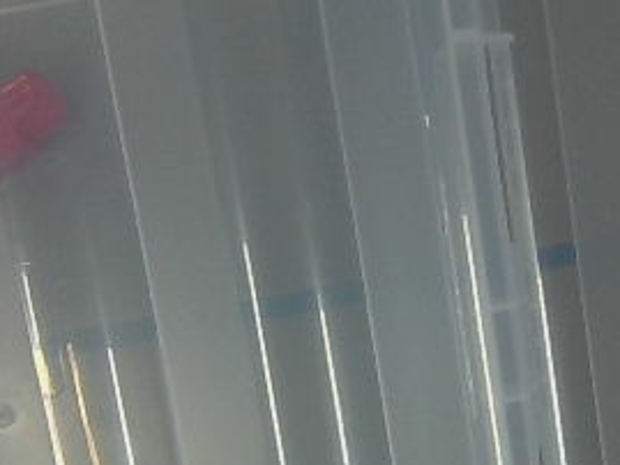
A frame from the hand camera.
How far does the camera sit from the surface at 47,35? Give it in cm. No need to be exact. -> 50
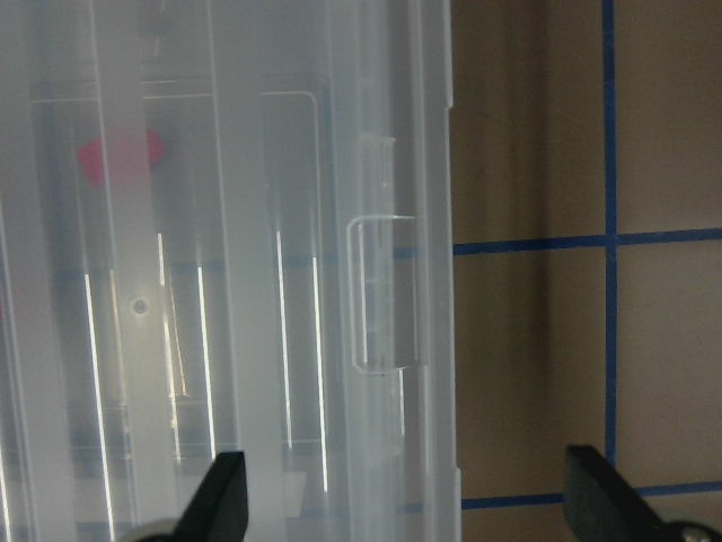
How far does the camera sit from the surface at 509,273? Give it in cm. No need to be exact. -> 46
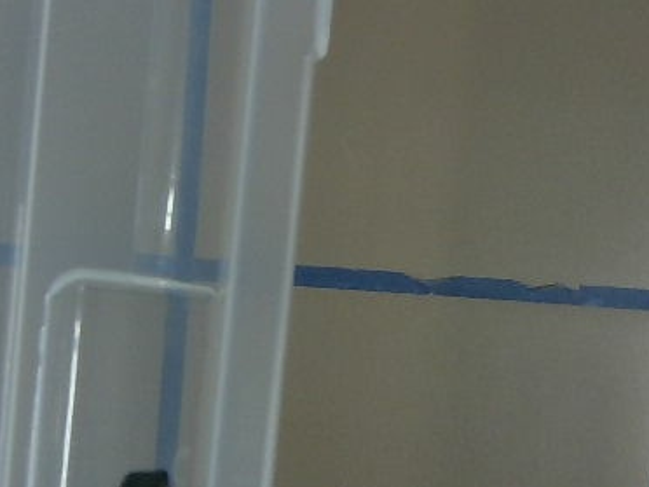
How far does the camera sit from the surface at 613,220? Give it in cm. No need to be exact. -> 38
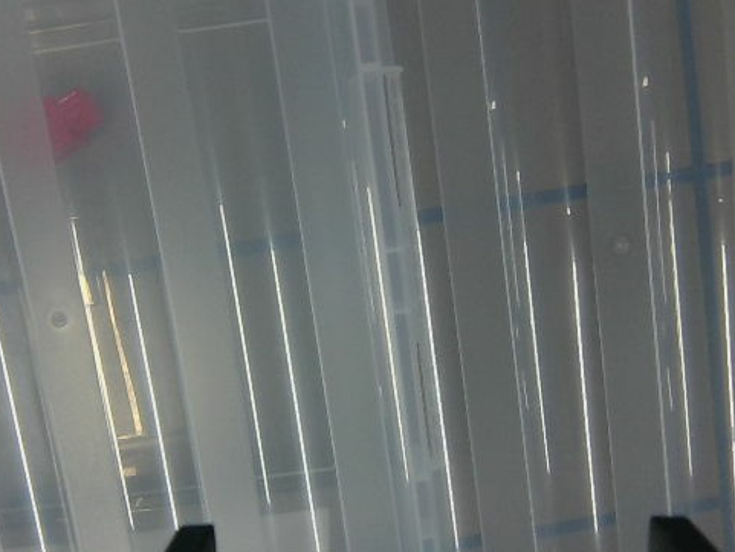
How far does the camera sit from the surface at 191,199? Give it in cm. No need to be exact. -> 47
